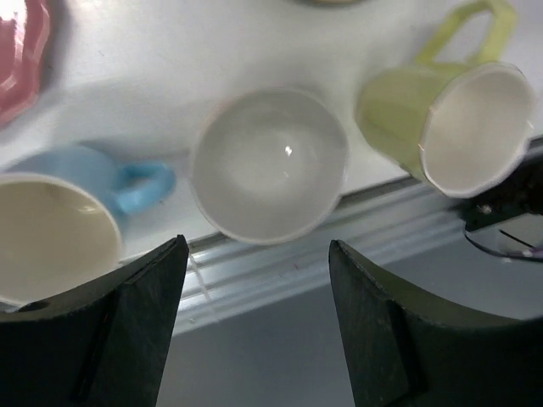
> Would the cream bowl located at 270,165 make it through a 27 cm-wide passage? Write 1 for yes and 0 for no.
1
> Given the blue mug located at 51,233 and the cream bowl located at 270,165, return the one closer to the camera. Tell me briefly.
I'd say the blue mug.
